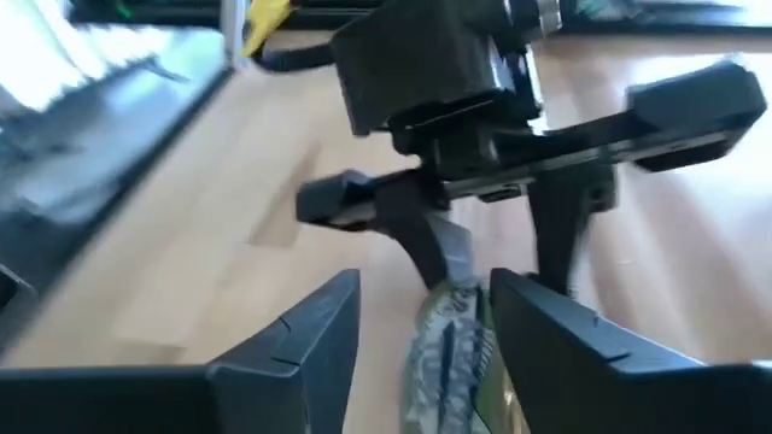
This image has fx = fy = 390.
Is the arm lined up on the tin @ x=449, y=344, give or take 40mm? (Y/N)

Y

